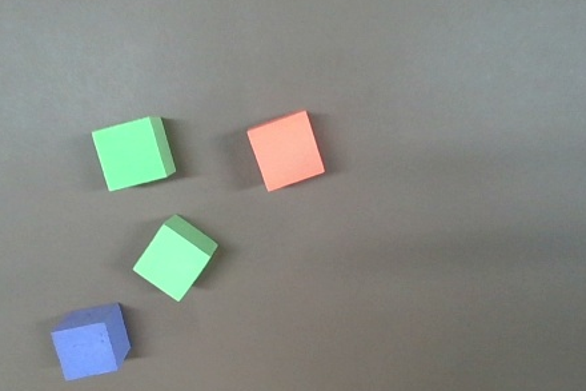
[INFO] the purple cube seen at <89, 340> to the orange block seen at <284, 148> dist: 0.294 metres
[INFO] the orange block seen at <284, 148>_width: 0.064 metres
